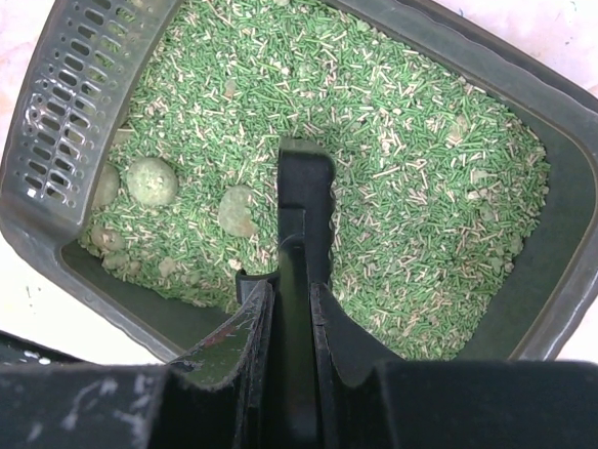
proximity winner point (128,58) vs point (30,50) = point (128,58)
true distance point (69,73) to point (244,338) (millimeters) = 242
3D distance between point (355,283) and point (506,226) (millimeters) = 109
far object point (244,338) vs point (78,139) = point (78,139)
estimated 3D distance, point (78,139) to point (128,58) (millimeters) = 61
